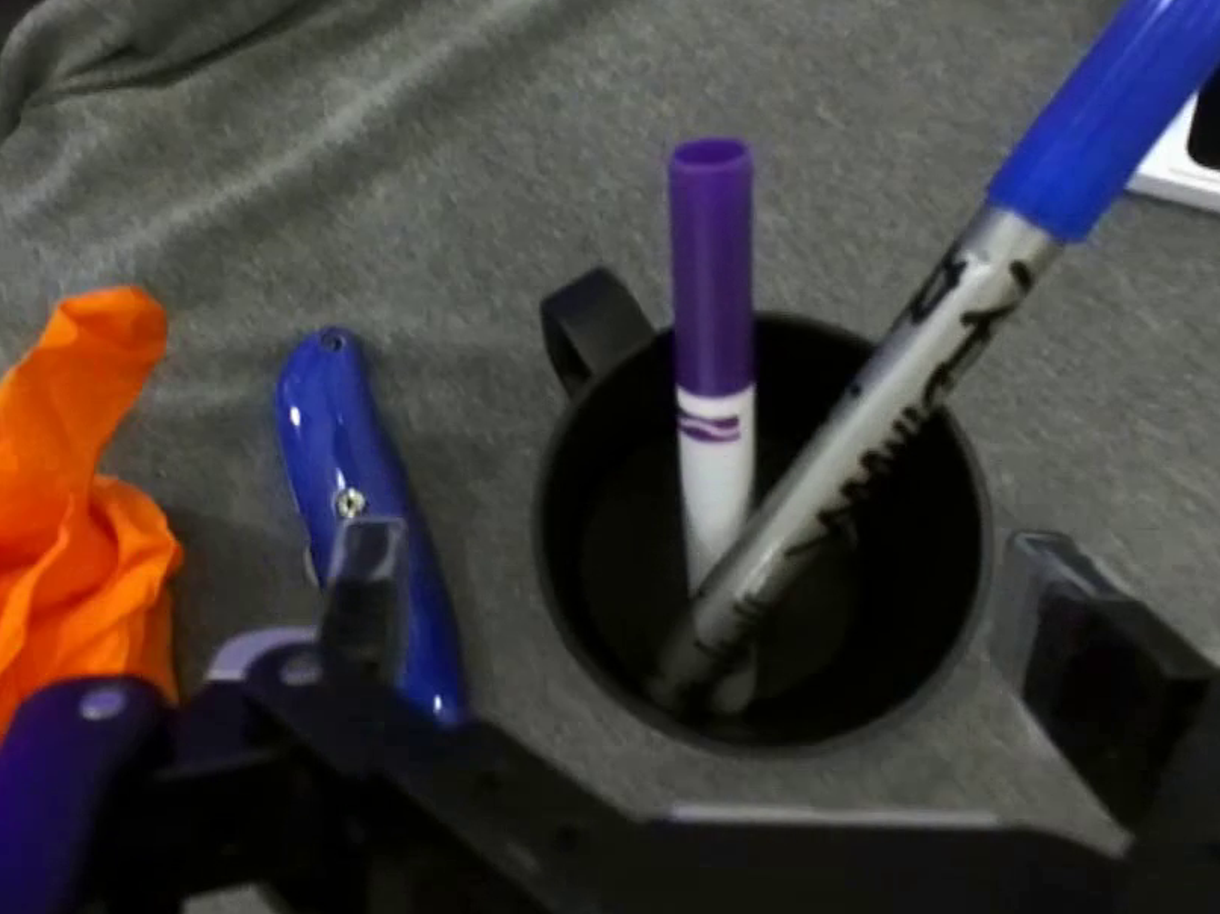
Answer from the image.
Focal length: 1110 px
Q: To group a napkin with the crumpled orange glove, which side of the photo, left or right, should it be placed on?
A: left
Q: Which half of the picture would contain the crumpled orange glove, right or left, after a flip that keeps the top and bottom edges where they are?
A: right
